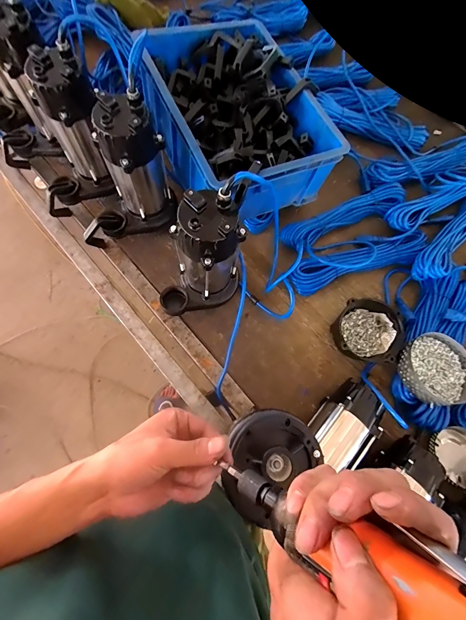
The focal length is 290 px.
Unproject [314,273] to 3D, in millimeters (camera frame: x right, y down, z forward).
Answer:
(183, -83, 657)

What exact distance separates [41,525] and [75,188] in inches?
24.25

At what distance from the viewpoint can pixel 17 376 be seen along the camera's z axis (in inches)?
53.58

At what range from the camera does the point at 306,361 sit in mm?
630

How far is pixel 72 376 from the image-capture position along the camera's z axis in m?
1.38

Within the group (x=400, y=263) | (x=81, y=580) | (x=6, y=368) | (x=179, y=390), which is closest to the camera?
(x=81, y=580)

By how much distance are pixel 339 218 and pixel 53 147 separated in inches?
27.25

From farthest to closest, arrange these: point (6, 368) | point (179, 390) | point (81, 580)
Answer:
point (6, 368)
point (179, 390)
point (81, 580)

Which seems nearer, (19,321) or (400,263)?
(400,263)

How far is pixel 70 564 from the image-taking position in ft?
0.82

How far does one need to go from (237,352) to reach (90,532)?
0.39 metres

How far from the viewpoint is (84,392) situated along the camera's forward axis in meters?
1.38

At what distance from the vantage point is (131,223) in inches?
24.50

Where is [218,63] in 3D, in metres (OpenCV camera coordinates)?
(-0.030, -0.532, 0.629)

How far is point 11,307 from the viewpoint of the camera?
1484 mm

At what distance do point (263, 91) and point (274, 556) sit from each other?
2.545 feet

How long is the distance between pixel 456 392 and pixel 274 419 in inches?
17.11

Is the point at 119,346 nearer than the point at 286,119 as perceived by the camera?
No

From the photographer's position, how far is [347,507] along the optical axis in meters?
0.15

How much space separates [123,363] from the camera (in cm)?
142.2

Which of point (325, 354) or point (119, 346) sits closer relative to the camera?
point (325, 354)

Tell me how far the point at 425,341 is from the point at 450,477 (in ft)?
0.86

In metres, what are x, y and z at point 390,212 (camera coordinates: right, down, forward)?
(0.385, -0.239, 0.711)
